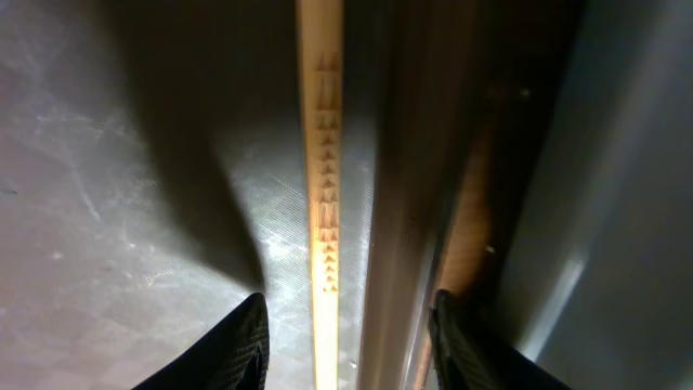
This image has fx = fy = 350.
the wooden chopstick at column 323, row 206 alignment move from the gripper axis: 5mm to the left; 33mm up
